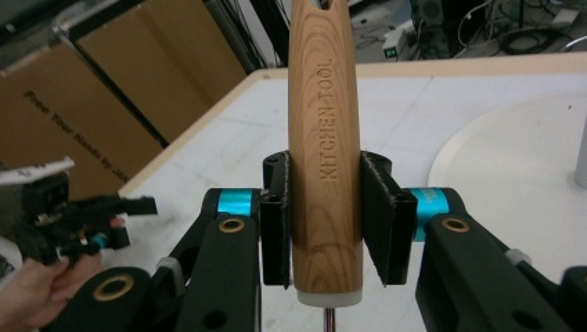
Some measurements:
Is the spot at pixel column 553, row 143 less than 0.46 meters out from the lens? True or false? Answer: True
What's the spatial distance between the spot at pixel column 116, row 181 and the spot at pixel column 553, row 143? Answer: About 2.047 meters apart.
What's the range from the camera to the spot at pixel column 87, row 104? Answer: Around 1.623 meters.
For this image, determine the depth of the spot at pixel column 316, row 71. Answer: Its depth is about 0.098 meters.
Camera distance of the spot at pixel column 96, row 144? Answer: Somewhere near 1.696 meters.
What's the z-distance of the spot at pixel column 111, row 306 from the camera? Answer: 0.049 meters, roughly.
